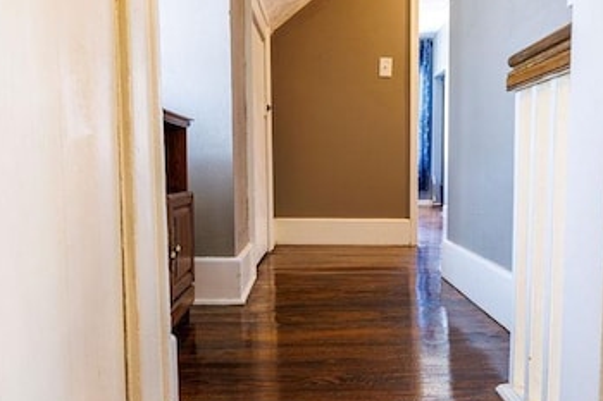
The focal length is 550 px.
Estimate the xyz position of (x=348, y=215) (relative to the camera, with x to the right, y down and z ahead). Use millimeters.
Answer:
(341, 112, 3858)

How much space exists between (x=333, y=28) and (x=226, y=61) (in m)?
1.76

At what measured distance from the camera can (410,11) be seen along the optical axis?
3721 millimetres

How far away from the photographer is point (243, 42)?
8.43 ft

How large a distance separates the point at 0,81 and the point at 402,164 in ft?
10.9

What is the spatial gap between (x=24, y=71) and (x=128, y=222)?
15.7 inches

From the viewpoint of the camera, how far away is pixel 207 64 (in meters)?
2.20

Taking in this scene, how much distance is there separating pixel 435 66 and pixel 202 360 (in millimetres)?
7076

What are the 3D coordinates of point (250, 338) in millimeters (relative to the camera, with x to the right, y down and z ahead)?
(-164, 455, 1807)

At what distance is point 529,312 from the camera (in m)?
1.21

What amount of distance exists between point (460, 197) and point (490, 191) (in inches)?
16.7

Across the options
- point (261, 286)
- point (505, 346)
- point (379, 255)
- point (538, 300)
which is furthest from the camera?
point (379, 255)

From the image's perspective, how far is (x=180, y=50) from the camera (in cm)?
220

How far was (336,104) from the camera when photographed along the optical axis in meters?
3.80

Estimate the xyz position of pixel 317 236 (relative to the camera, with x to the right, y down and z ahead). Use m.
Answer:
(0.12, 0.26, 3.88)

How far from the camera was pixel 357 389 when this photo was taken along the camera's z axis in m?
1.35

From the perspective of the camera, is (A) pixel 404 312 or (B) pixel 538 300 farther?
(A) pixel 404 312

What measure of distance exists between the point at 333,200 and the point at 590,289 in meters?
3.06

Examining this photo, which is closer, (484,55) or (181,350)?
(181,350)

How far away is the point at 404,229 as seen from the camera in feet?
12.5

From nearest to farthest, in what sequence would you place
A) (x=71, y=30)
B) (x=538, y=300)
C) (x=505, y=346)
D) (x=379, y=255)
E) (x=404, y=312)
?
(x=71, y=30) → (x=538, y=300) → (x=505, y=346) → (x=404, y=312) → (x=379, y=255)

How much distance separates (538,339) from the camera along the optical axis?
3.82 feet

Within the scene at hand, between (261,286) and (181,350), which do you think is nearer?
(181,350)
